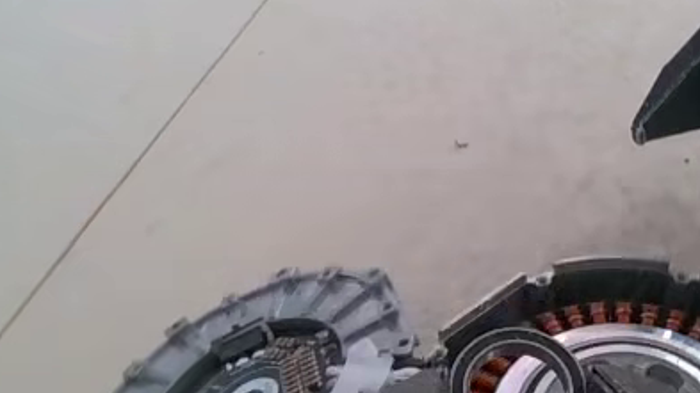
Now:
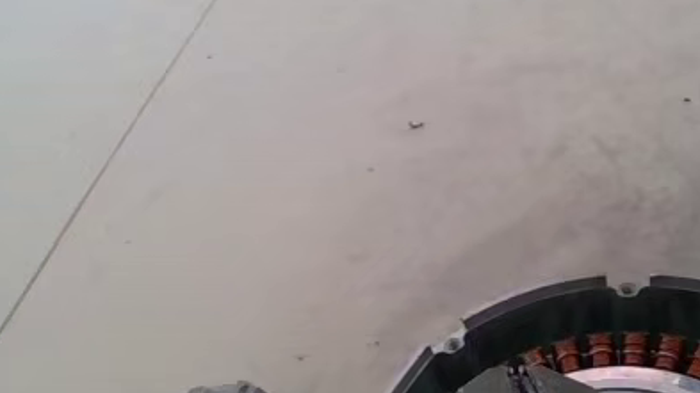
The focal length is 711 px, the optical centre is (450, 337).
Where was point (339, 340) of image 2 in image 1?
[437, 271]
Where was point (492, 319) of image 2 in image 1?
[578, 270]
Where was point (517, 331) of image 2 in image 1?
[590, 284]
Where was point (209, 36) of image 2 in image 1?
[376, 13]
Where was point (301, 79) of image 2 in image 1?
[449, 69]
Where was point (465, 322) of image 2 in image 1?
[556, 267]
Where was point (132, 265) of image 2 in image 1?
[277, 173]
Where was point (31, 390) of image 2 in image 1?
[176, 242]
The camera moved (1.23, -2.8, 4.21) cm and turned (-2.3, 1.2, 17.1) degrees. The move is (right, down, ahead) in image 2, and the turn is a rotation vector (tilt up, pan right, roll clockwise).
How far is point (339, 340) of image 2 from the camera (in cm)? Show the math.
In image 1: (437, 271)
Lens distortion: small
Corrected for the turn = (437, 271) rotated by (2.3, -1.2, -17.1) degrees = (399, 251)
Parallax in y = 251 - 340 = -89 px
Pixels from centre = 251 - 337 = -86 px
Depth = (focal length · move down - pixels from centre · move ahead) / parallax = (711 · (-2.8) - (-86) · 4.21) / (-89) = (-1990.8 - (-362.06)) / (-89) = -1628.74 / (-89) = 18.3 cm
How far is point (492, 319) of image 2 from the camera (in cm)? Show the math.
In image 1: (578, 270)
Lens distortion: small
Corrected for the turn = (578, 270) rotated by (2.3, -1.2, -17.1) degrees = (534, 209)
Parallax in y = 209 - 319 = -110 px
Pixels from centre = 209 - 337 = -128 px
Depth = (focal length · move down - pixels from centre · move ahead) / parallax = (711 · (-2.8) - (-128) · 4.21) / (-110) = (-1990.8 - (-538.88)) / (-110) = -1451.92 / (-110) = 13.2 cm
